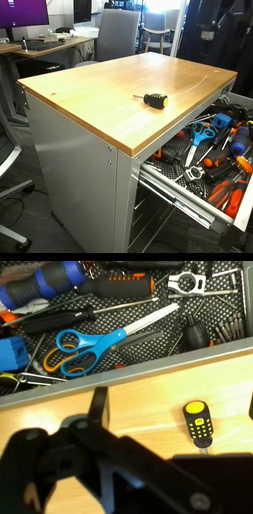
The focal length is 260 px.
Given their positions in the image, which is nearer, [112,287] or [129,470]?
[129,470]

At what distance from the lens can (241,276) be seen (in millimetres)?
398

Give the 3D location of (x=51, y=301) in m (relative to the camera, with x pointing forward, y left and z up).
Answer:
(0.418, 0.117, 0.136)

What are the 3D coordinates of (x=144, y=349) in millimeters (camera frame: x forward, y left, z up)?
(461, -33, 68)

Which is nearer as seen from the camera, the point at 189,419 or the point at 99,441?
the point at 99,441

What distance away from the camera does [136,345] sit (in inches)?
17.98

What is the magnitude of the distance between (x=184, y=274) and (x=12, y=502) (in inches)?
15.80

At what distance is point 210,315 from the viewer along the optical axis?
42.8 cm

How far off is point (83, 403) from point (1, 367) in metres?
0.17

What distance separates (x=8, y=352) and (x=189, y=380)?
0.957ft

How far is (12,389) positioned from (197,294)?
1.190ft

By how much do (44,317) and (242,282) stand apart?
0.32 metres

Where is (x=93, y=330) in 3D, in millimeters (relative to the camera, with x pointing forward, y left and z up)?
(446, 57, 98)

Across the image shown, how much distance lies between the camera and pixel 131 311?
0.43 metres

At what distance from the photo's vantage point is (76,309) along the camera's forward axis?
42.6 cm

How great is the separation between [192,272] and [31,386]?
0.34m

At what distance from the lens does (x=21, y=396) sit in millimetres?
426

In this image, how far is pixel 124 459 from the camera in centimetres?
8.2

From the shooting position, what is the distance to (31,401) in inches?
15.44

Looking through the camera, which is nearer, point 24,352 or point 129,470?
point 129,470

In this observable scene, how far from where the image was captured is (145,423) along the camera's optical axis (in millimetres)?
388
